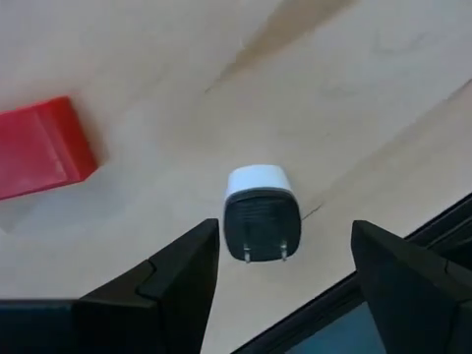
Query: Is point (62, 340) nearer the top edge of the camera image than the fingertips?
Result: no
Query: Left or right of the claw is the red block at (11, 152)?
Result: left
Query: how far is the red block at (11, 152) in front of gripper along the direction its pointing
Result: 2.3 cm
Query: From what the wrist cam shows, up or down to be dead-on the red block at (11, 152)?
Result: up
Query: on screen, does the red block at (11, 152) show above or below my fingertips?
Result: above
